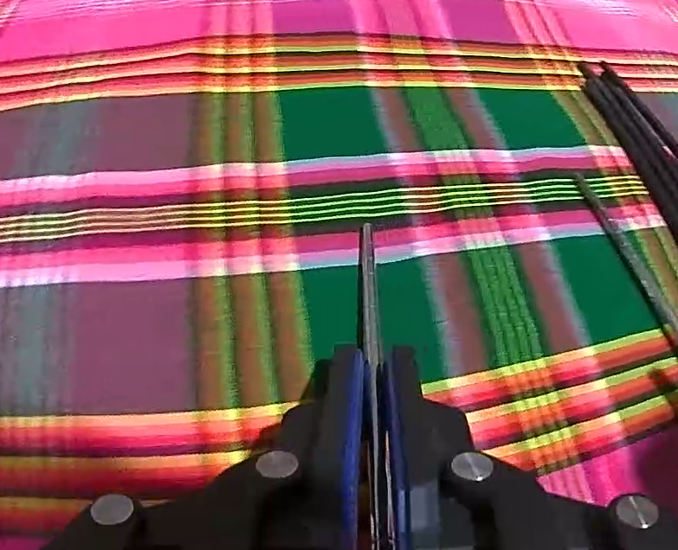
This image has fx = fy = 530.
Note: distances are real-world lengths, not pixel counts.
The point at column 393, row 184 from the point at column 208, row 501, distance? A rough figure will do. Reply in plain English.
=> The distance of the point at column 393, row 184 from the point at column 208, row 501 is about 12 cm.
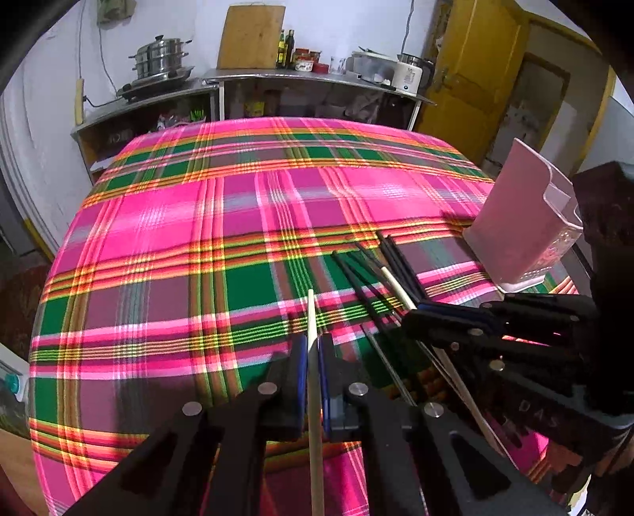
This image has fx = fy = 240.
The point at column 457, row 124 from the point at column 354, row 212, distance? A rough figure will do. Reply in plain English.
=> The distance of the point at column 457, row 124 from the point at column 354, row 212 is about 168 cm.
